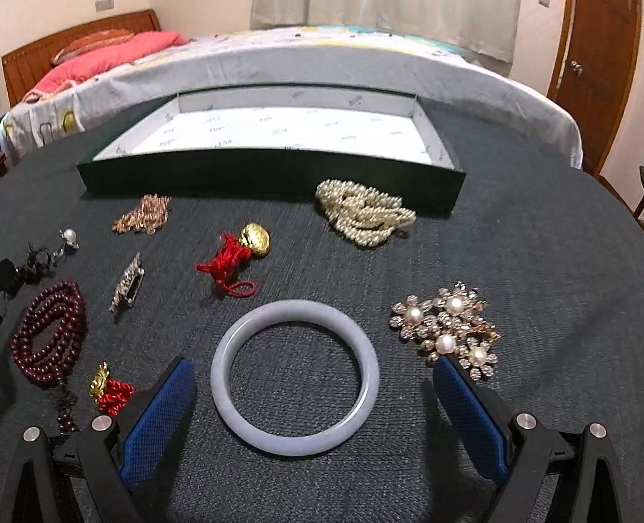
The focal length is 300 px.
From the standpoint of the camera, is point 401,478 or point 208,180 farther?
point 208,180

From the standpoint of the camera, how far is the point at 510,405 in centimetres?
10.4

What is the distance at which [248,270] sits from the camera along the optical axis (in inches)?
6.12

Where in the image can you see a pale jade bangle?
(295,391)

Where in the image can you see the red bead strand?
(50, 336)

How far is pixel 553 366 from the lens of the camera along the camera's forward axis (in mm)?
115

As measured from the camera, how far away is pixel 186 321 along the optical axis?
5.17 inches

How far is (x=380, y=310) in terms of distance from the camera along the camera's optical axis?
0.140 m

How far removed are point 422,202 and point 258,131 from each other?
18.8cm

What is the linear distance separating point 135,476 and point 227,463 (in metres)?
0.046

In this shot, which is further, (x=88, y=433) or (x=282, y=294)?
(x=282, y=294)

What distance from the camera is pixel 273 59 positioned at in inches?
19.12

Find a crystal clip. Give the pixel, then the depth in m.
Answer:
[127, 282], 0.135 m

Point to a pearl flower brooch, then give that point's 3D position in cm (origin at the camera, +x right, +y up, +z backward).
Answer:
(448, 326), at (5.8, -2.9, -12.4)

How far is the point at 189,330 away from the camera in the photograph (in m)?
0.128

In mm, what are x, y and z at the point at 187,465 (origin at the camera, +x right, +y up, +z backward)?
(-52, -78, -85)

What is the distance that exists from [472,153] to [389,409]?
0.976ft

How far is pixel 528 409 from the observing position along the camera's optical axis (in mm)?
101

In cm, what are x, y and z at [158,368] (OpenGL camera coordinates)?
(-7.4, -4.8, -11.3)

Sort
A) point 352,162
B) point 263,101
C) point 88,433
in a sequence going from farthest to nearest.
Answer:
point 263,101 > point 352,162 > point 88,433

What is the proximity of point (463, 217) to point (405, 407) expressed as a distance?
0.146m
